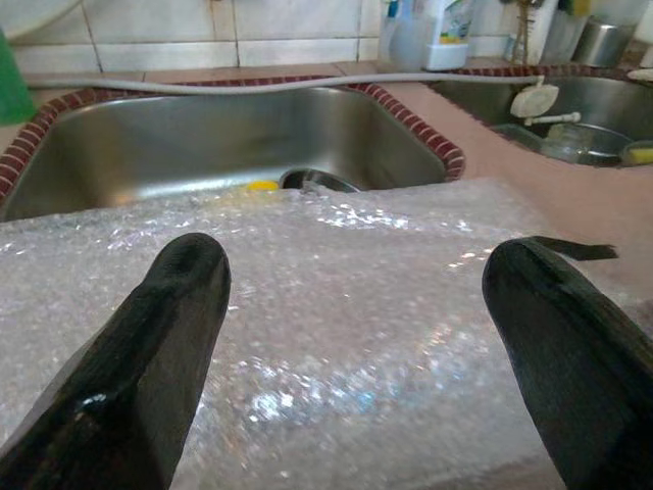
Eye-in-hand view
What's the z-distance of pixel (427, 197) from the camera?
30.6 centimetres
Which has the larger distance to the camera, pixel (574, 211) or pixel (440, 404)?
Pixel (574, 211)
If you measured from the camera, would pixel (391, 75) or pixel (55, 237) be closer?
Pixel (55, 237)
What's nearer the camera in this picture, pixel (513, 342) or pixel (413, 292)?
Pixel (513, 342)
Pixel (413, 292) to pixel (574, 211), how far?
19.1 centimetres
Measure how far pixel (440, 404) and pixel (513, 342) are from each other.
12.4 centimetres
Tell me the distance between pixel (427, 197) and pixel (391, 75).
34.2 centimetres
